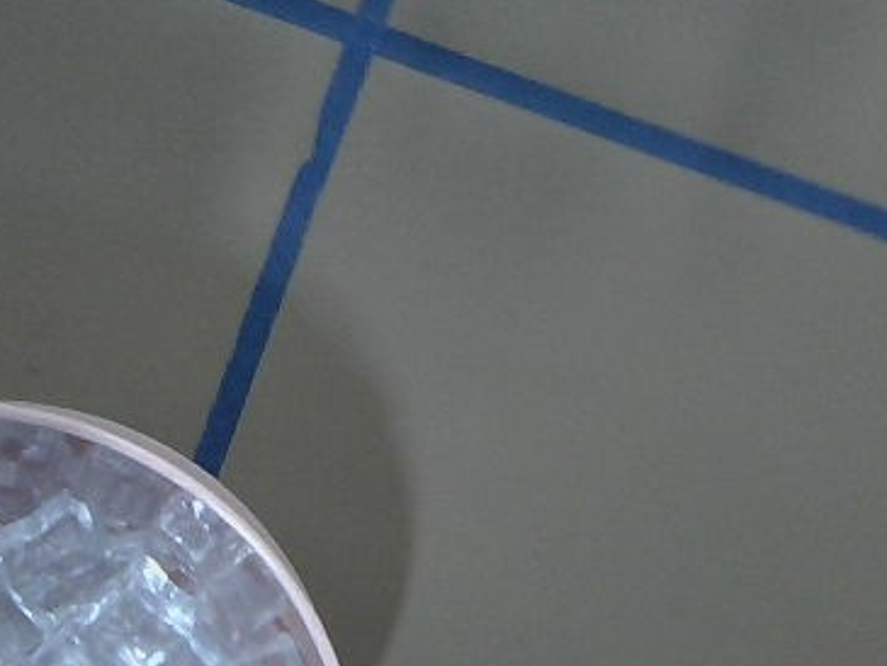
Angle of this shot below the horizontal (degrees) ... 81
